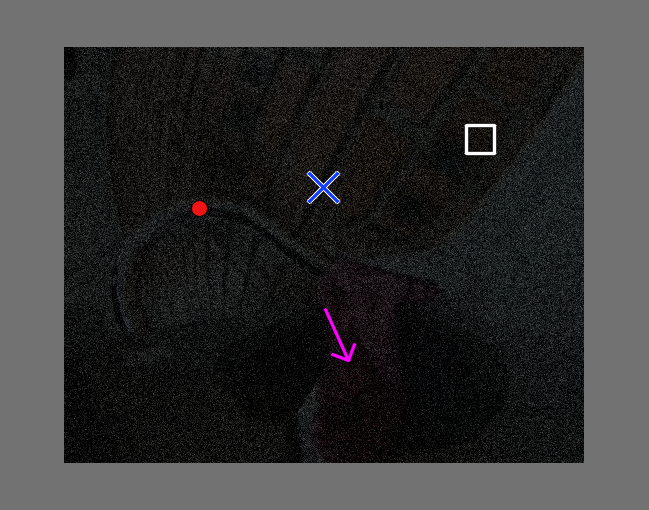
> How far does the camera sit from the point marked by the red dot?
15.7 cm
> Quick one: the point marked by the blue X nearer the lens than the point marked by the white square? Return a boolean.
False
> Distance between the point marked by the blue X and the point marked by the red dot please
12.5 cm
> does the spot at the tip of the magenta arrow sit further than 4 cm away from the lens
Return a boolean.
True
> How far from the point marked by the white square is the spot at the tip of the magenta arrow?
18.8 cm
